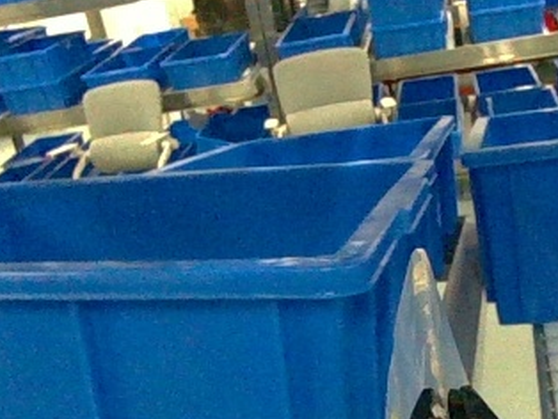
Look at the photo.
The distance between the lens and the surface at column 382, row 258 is 330 millimeters.
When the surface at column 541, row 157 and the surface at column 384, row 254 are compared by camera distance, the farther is the surface at column 541, row 157.
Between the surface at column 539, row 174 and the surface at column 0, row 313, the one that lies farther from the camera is the surface at column 539, row 174.
